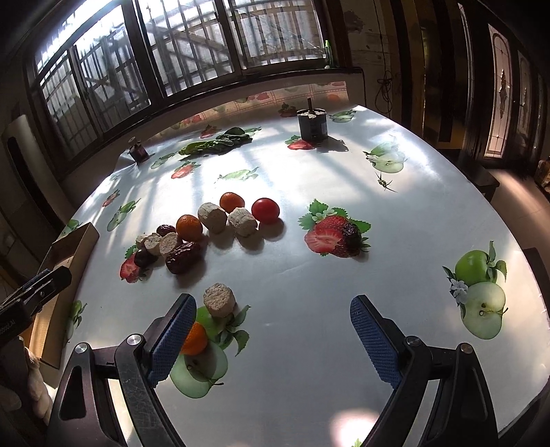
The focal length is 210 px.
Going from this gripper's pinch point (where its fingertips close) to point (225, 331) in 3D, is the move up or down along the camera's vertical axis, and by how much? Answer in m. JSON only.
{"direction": "down", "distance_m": 0.046}

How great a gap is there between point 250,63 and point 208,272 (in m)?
1.42

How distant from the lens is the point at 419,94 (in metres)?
0.77

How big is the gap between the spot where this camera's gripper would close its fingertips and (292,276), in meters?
0.07

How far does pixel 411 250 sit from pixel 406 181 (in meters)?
0.12

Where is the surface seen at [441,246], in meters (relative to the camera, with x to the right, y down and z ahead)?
(0.182, 0.009, 0.171)

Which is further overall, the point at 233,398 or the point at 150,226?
the point at 150,226

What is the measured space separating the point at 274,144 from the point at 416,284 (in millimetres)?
380

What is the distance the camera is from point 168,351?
0.242 feet

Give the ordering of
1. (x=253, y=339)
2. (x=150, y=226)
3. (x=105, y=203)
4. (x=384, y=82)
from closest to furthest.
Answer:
(x=253, y=339) → (x=150, y=226) → (x=105, y=203) → (x=384, y=82)

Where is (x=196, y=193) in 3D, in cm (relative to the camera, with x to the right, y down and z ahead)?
(-13.1, -7.6, 34.4)

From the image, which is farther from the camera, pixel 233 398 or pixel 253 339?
pixel 253 339

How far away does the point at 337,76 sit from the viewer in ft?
3.23

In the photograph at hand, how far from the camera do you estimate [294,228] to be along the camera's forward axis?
23.8 cm

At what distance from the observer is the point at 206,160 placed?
444mm

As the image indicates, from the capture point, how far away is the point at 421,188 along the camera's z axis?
8.96 inches

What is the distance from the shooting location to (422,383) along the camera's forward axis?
4.3 cm

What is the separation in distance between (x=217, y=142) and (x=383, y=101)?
1276 millimetres

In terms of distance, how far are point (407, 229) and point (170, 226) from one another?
0.971 ft

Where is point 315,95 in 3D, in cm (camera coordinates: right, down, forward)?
(14.1, -45.4, 55.4)

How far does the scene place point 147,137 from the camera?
1.19 metres

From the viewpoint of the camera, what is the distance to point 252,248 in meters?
0.23

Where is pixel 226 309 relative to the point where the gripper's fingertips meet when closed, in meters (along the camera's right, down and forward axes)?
(-0.041, 0.026, 0.044)

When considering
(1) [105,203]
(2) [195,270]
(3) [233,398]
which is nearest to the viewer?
(3) [233,398]

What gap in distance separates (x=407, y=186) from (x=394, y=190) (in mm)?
24

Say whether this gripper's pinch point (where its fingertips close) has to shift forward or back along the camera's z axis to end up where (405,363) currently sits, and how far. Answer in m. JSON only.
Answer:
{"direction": "back", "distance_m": 0.071}
